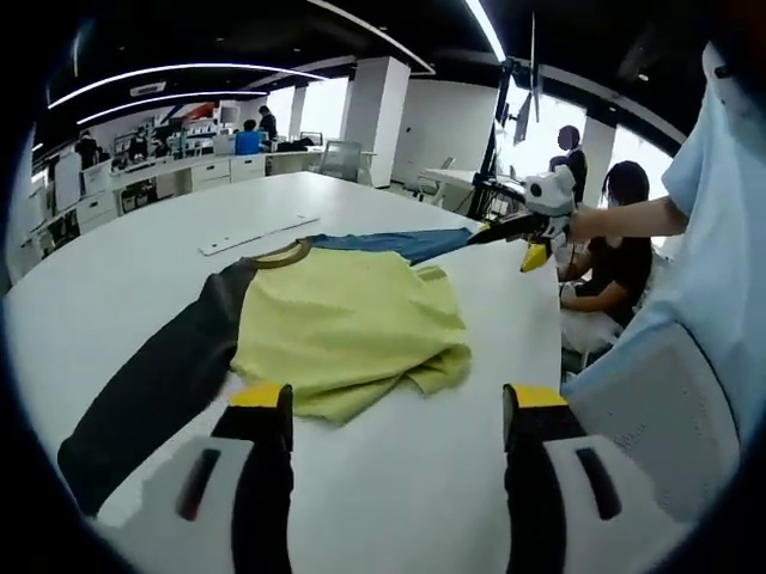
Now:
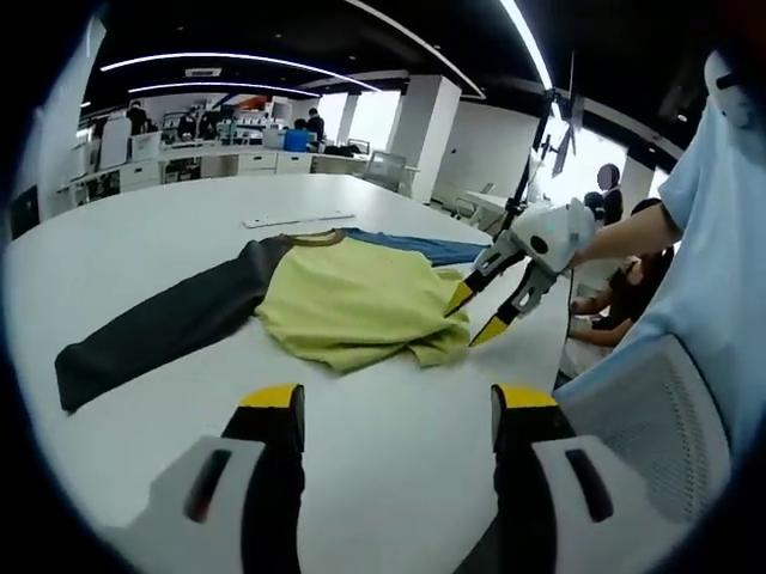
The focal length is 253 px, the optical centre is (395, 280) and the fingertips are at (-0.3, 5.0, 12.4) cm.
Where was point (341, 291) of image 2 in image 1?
[320, 320]
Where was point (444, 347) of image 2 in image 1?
[445, 368]
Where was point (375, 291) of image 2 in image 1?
[357, 312]
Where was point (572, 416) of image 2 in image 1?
[585, 414]
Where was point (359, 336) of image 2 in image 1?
[352, 375]
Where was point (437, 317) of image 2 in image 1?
[431, 333]
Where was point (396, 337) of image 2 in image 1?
[393, 370]
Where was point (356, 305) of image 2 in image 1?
[340, 335]
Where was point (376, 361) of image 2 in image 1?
[375, 400]
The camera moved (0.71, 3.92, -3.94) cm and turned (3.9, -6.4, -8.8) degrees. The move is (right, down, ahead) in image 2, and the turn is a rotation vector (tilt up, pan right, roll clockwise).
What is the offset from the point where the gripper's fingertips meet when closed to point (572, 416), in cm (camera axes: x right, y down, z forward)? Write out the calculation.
Match in image 1: (585, 414)
Lens distortion: too large to triangulate
Estimated depth ≈ 19.5 cm
Right of the camera ≈ 19.4 cm
Down from the camera ≈ 14.9 cm
Offset = (right, down, depth) − fingertips = (19.4, 14.9, 19.5) − (-0.3, 5.0, 12.4) = (19.7, 9.9, 7.1) cm
Would closing now pinch that exact spot? no
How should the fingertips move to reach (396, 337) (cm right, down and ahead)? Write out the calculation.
Match in image 1: (393, 370)
Lens distortion: small
With the camera's turn undone = (393, 370) rotated by (-3.9, 6.4, 8.8) degrees = (406, 391)
Disparity in y = 391 − 337 = 54 px
Pixels from centre = 391 − 280 = 111 px
Depth = (focal length × move down − pixels from centre × move ahead) ÷ disparity = (253 × 3.92 − 111 × (-3.94)) ÷ 54 = (991.76 − (-437.34)) ÷ 54 = 1429.1 ÷ 54 = 26.5 cm
Right of the camera ≈ 0.2 cm
Down from the camera ≈ 6.1 cm
Offset = (right, down, depth) − fingertips = (0.2, 6.1, 26.5) − (-0.3, 5.0, 12.4) = (0.5, 1.1, 14.1) cm
Would closing now pinch that exact spot? no
